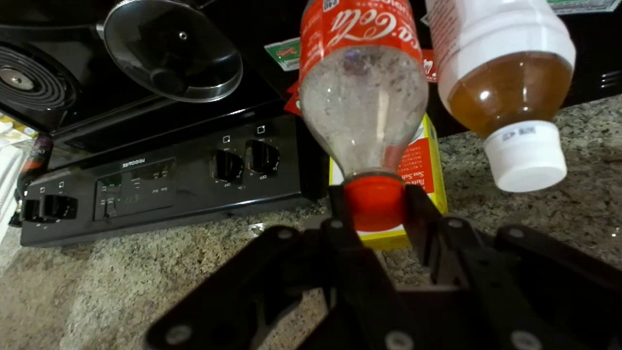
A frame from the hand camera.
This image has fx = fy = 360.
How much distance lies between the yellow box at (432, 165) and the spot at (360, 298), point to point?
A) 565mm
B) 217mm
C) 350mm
C
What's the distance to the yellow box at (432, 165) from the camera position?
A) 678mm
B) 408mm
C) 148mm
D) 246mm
B
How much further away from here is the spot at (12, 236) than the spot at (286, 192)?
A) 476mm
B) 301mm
A
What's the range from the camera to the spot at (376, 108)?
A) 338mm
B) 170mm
B
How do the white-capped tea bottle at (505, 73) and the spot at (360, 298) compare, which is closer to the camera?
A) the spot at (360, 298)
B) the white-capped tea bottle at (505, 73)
A
